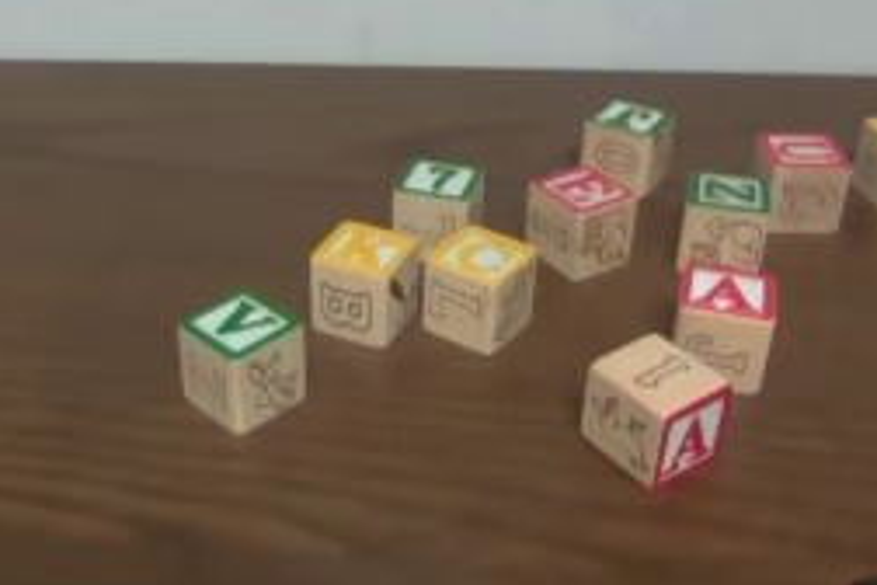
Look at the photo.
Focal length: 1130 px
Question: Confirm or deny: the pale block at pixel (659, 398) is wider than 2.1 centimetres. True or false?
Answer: True.

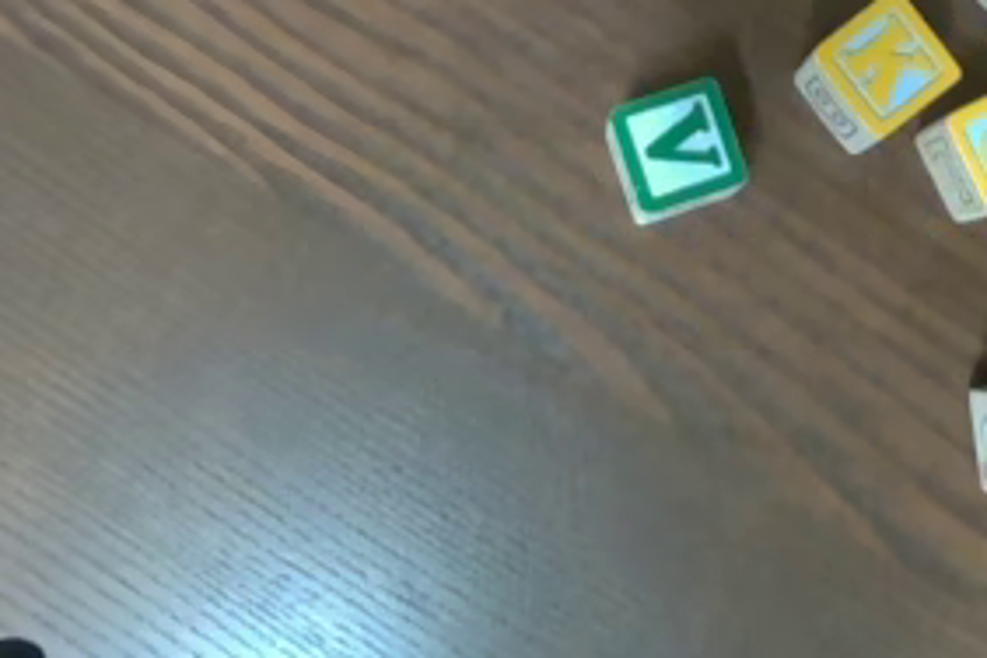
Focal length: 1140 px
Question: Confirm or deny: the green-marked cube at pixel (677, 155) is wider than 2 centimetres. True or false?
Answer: True.

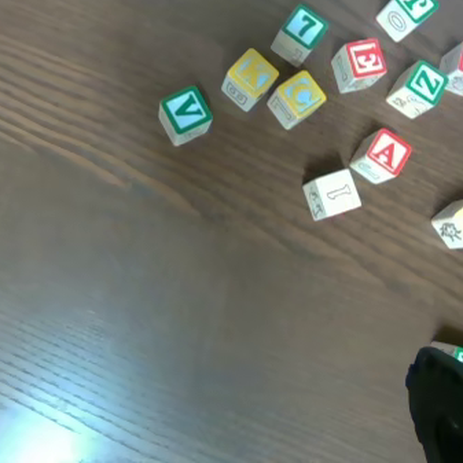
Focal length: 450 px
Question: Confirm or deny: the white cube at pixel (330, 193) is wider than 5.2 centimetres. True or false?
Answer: False.

